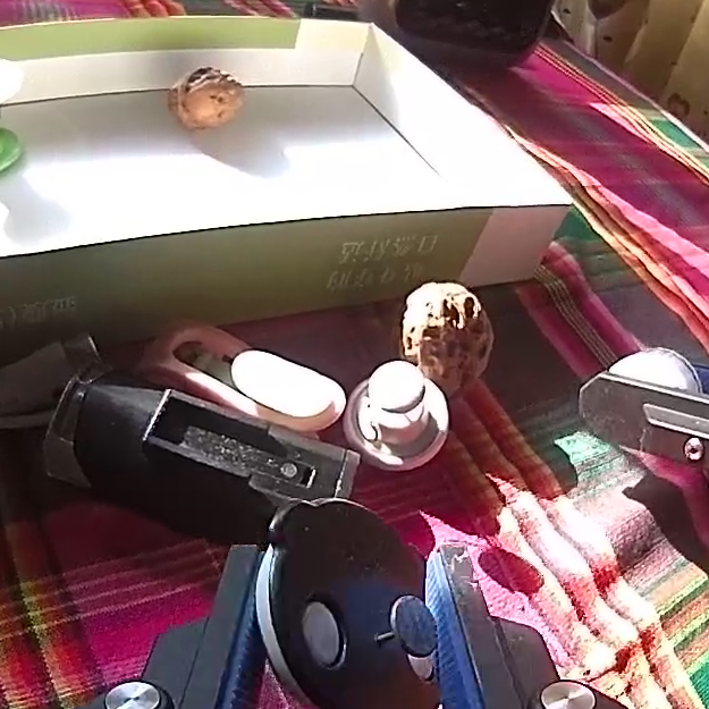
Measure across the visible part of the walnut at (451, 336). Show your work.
Actual size ≈ 2.8 cm
Edge pixels: (407, 298), (486, 366)
Size in the image = √((486 - 407)² + (366 - 298)²) = 104 px
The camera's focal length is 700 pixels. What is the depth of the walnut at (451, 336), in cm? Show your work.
Distance = focal length × actual size / size in the image = 700 × 2.8 / 104 = 18.8 cm
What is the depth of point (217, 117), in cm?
24.9
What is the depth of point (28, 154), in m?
0.226
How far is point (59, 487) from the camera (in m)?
0.151
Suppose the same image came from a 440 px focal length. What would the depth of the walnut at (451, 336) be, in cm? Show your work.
Distance = focal length × actual size / size in the image = 440 × 2.8 / 104 = 11.8 cm
